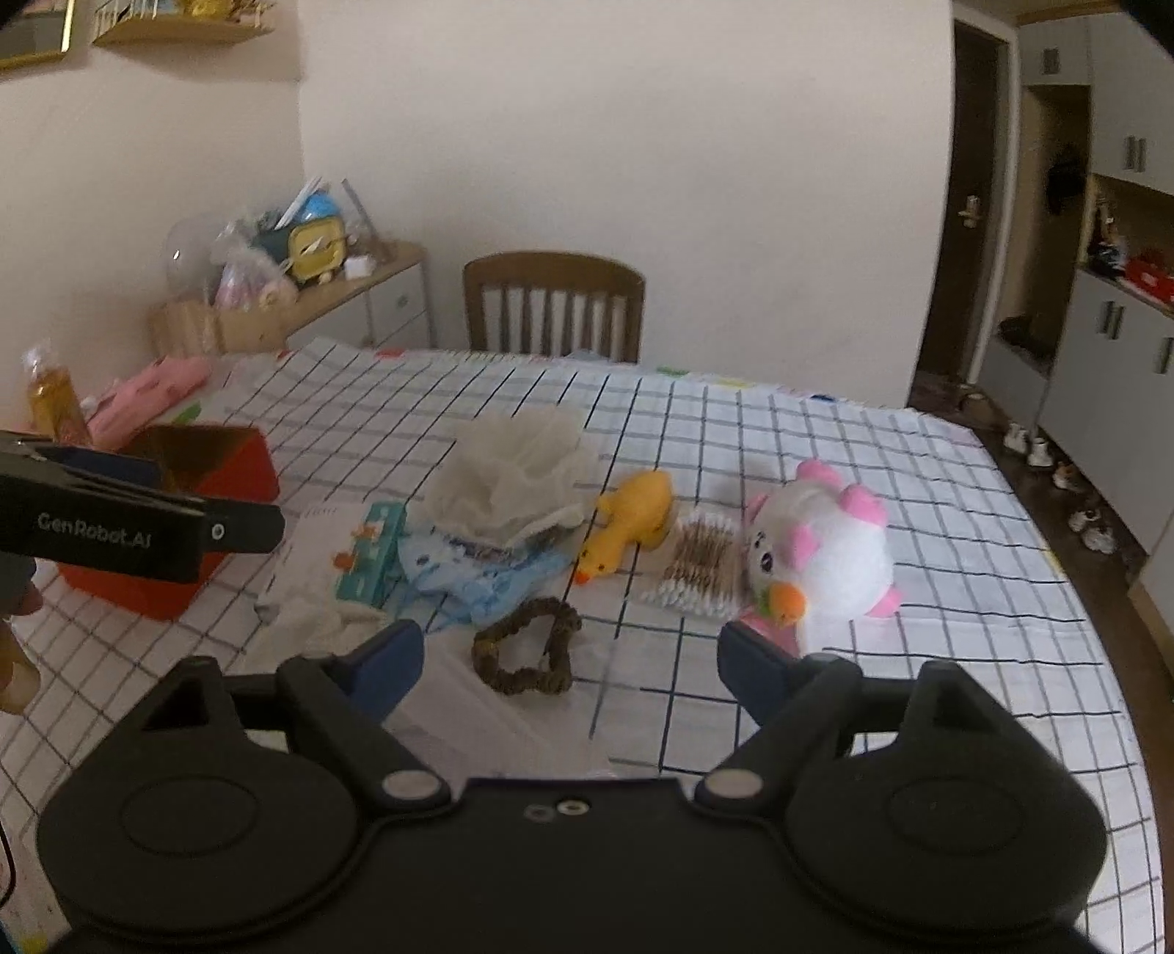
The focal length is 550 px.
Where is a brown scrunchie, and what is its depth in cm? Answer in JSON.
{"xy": [511, 684], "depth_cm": 27.4}
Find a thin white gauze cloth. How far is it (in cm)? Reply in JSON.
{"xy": [507, 481], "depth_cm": 37.8}
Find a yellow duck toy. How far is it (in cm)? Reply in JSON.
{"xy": [637, 511], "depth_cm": 38.2}
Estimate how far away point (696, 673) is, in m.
0.299
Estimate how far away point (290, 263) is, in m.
0.955
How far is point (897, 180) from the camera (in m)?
0.943
